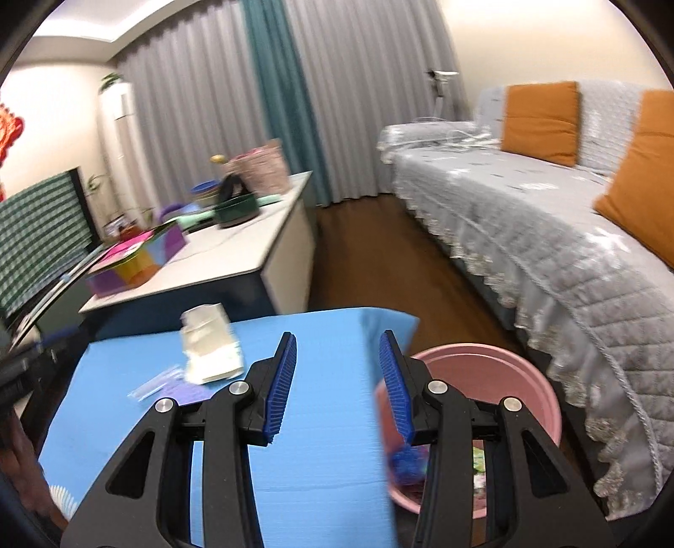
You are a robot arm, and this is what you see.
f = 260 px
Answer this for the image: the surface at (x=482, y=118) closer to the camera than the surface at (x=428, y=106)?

yep

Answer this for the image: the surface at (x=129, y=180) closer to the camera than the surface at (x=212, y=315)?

nope

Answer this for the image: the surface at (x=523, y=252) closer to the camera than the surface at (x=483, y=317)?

yep

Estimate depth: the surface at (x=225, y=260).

Roughly 0.447 metres from the viewpoint.

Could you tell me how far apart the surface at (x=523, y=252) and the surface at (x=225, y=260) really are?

Looks like 0.602 metres.

